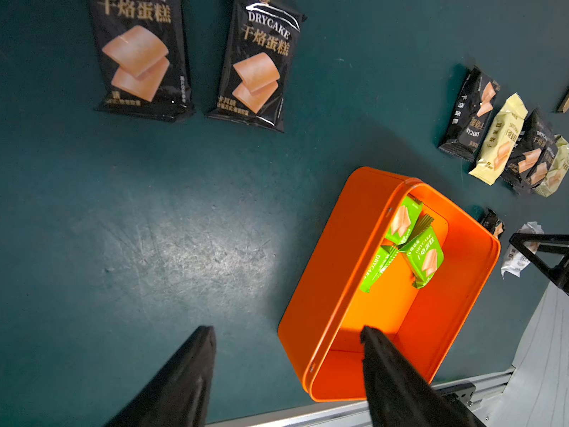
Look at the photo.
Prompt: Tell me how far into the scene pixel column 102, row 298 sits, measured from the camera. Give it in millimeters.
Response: 160 mm

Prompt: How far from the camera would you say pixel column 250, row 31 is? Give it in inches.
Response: 5.3 in

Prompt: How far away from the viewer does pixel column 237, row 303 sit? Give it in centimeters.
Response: 20.3 cm

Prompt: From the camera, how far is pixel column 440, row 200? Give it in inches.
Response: 7.7 in

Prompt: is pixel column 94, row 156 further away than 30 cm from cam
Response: no

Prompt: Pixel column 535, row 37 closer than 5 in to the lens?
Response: no

